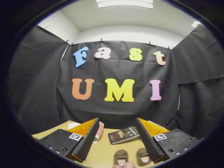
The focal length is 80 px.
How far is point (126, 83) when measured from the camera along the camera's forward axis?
884 millimetres

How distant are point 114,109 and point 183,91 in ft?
3.22

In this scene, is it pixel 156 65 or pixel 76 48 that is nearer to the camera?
pixel 156 65

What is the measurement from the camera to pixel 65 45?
1.01 meters

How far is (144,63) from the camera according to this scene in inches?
36.42

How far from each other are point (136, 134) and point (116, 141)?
173 millimetres

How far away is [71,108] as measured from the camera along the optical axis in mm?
862

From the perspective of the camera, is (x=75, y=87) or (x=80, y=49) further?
(x=80, y=49)

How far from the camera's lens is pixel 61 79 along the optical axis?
3.112ft

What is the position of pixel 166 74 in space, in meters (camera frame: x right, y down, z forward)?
(0.763, -0.167, 0.846)

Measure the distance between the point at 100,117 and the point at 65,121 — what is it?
0.62 m

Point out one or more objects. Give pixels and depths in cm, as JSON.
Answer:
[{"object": "dark book", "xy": [123, 134], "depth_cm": 46.9}]

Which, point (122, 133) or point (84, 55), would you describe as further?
point (84, 55)

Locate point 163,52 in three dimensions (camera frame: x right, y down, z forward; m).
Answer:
(0.839, -0.614, 0.933)

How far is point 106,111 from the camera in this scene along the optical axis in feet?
2.70

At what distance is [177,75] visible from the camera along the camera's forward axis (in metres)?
0.81

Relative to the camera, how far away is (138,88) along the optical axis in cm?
85.8

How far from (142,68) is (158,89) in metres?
0.37
